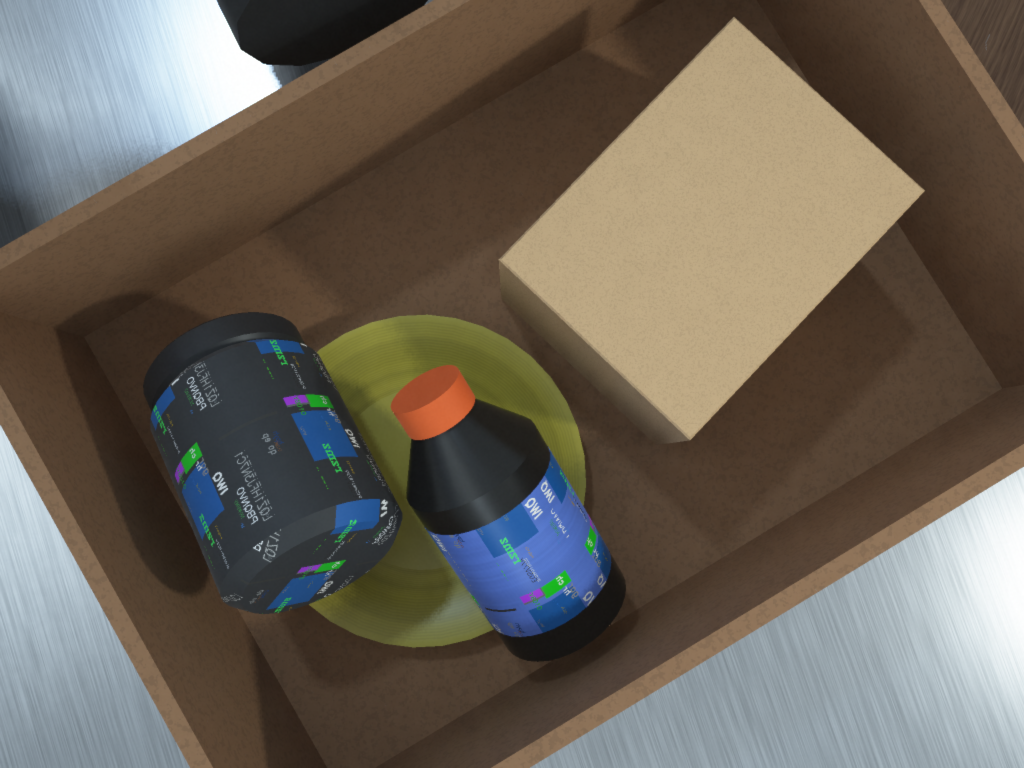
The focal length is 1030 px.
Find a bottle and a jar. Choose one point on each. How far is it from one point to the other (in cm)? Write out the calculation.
Bottle: pixel (506, 519), depth ≈ 38.7 cm
Jar: pixel (267, 463), depth ≈ 38.3 cm
Offset across the image ≈ 9.2 cm
Depth offset = 38.7 - 38.3 = 0.4 cm
Straight-line distance = √(offset across the image² + depth offset²) = √(9.2² + 0.4²) = 9.2 cm
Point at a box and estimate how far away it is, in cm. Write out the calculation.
Pixel: (703, 236)
Edges: (608, 146), (797, 324)
Size in the image = √((797 - 608)² + (324 - 146)²) = 260 px
Physical size ≈ 10.1 cm
Depth = focal length × physical size / size in the image = 1030 × 10.1 / 260 = 40.0 cm
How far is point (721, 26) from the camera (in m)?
0.506
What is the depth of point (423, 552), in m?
0.482
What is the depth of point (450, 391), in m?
0.382
